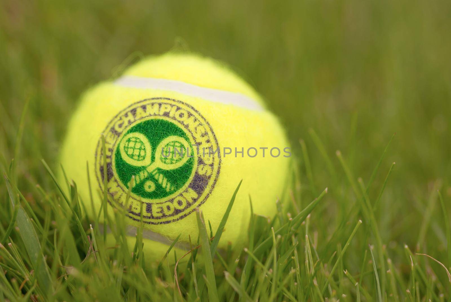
Q1. the depth at the tennis ball at (177, 149) in inches? No need to be exact.
A1. 6

Q2. what is distance of the wimbledon logo at (157, 160) to the camera
Use inches. No need to be exact.
A2. 6

Q3. Checking: how far is the blade of grass at (31, 244) from my camera right now in inches? No need to be exact.
A3. 6

Q4. I want to know how far the surface at (243, 179) is from the camera. Use inches. No need to be exact.
A4. 6

Q5. In the actual world, the tennis ball at (177, 149) is how far from the blade of grass at (31, 244) in inches? No need to be exact.
A5. 2

